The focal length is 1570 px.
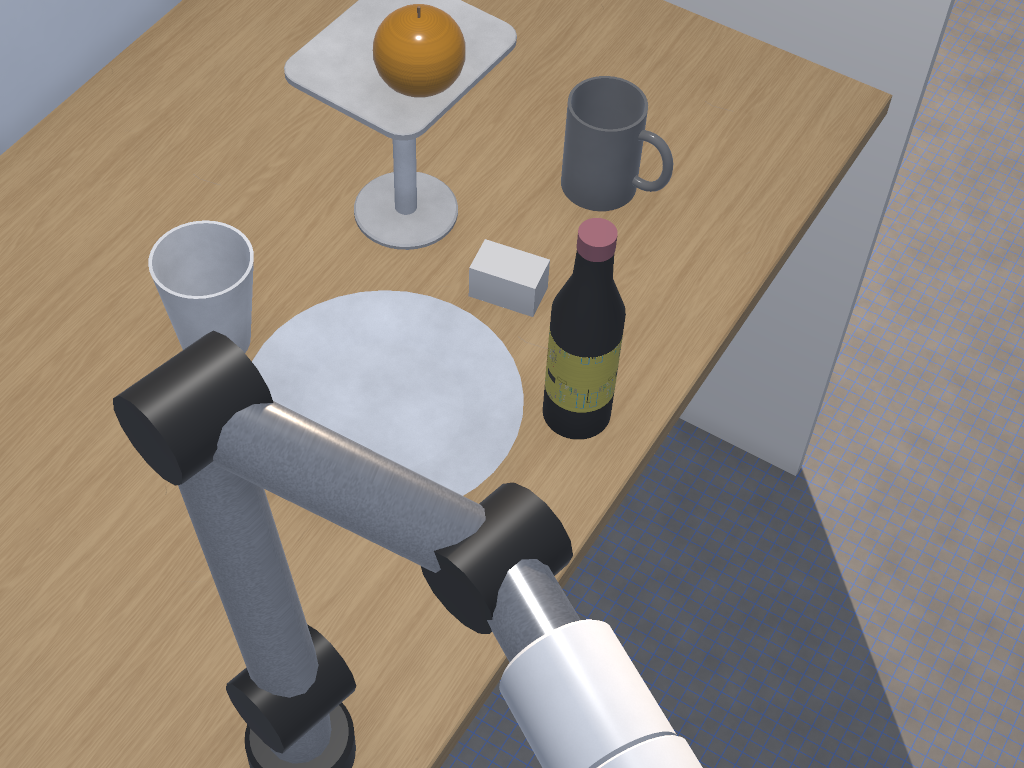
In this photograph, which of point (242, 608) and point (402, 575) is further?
point (402, 575)

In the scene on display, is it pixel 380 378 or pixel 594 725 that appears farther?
pixel 380 378

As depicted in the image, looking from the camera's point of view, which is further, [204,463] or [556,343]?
[556,343]

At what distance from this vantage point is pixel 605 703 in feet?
2.688

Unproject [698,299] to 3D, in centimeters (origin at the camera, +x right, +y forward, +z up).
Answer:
(17.3, 145.1, 7.8)

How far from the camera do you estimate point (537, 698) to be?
832 mm

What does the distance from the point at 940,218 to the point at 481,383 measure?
1.527 m

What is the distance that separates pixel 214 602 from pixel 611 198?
54.8 cm

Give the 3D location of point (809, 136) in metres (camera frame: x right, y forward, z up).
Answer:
(0.302, 1.587, 0.251)

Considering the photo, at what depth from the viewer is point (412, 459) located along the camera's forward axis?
132.7cm

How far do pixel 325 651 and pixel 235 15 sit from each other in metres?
0.847

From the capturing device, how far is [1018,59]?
2.920 m

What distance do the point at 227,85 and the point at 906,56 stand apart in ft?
2.394

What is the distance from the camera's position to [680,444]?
2.364 meters

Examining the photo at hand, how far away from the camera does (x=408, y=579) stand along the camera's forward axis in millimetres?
1262

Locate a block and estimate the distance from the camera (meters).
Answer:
[508,278], 1.406 meters

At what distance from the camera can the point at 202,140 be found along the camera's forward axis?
155.2 cm

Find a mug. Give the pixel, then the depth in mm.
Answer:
(608,153), 1452 mm

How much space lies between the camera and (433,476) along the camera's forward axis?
4.299ft
